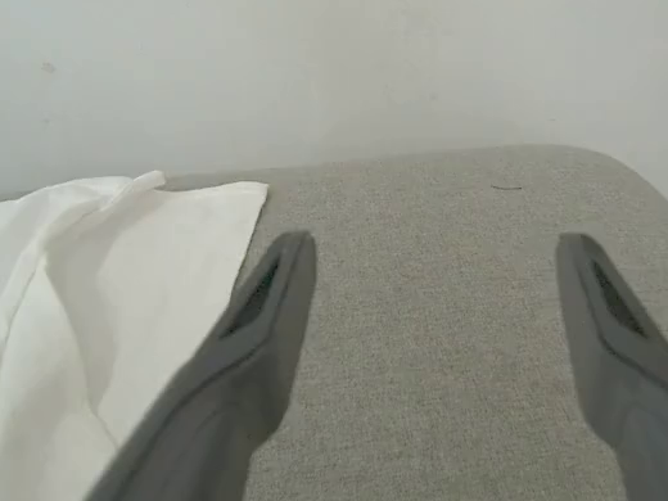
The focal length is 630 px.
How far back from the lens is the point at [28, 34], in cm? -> 51.1 cm.
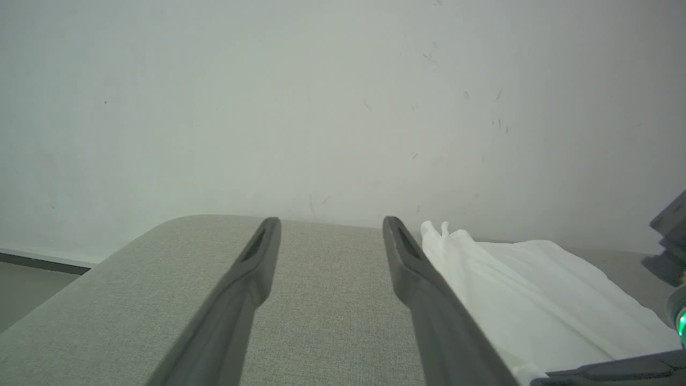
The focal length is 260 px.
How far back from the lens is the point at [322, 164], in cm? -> 61.5 cm.
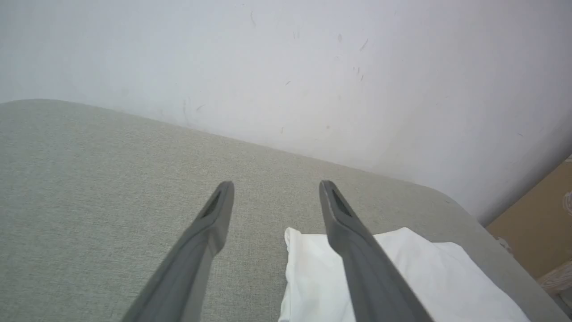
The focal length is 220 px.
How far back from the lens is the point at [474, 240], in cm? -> 42.5 cm.
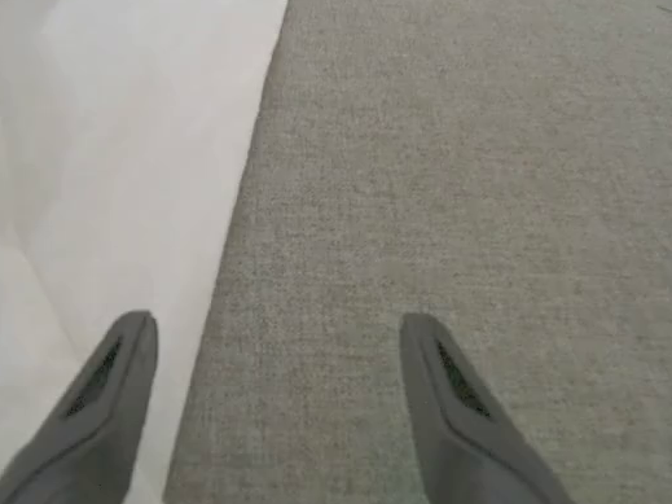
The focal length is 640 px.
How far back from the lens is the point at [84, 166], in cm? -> 15.0 cm.
